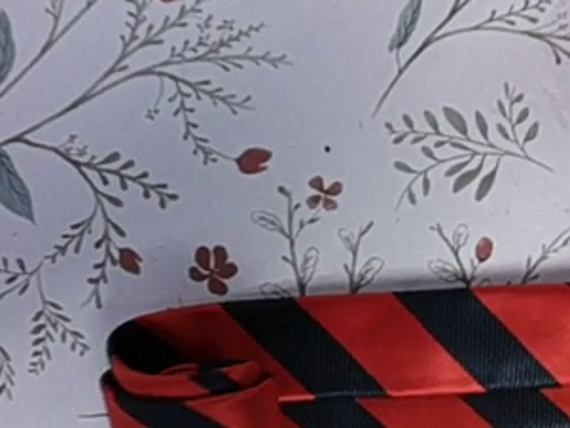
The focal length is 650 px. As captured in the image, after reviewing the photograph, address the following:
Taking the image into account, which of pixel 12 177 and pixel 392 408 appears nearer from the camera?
pixel 392 408

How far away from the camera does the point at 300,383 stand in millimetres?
206

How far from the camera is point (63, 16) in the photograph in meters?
0.233

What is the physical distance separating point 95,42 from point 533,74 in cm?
15.8

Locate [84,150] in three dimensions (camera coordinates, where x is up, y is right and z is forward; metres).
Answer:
(0.023, -0.074, 0.230)

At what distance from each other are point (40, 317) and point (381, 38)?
0.161 m

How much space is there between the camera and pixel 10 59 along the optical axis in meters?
0.237

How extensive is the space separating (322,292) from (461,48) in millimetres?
94

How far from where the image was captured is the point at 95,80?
9.04 inches

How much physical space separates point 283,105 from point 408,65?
4.4 cm

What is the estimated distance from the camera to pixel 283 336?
206 millimetres

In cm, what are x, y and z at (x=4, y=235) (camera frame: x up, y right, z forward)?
(-0.9, -10.9, 23.5)

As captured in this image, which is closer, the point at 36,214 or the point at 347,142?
the point at 347,142

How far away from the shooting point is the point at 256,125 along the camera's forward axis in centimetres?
21.8

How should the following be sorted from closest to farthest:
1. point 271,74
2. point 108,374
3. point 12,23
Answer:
point 108,374 → point 271,74 → point 12,23

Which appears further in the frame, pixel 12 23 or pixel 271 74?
pixel 12 23

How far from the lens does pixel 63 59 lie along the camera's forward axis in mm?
233

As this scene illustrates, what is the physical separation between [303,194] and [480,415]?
9.3cm

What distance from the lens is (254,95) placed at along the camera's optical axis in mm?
218

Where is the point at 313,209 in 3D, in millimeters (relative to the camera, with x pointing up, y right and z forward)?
(2, 9, 214)

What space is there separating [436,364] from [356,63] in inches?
4.02

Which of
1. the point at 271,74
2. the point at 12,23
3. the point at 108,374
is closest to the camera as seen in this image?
the point at 108,374

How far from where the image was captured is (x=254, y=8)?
0.219 m
